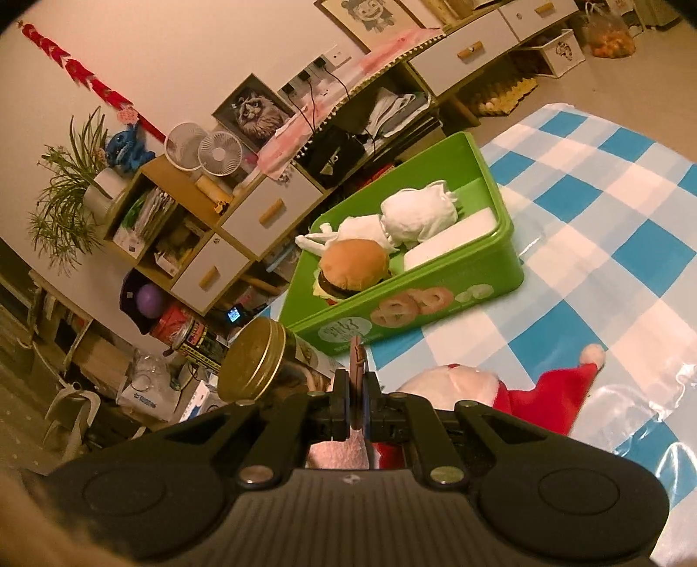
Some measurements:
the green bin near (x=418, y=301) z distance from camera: 26.4 centimeters
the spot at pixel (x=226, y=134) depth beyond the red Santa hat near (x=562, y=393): 90.3 centimeters
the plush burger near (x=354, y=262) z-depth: 30.9 centimeters
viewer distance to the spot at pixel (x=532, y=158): 30.9 centimeters
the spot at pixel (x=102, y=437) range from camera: 149.6 centimeters
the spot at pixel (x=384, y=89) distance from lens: 100.8 centimeters
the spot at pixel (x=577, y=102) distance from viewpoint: 74.0 centimeters
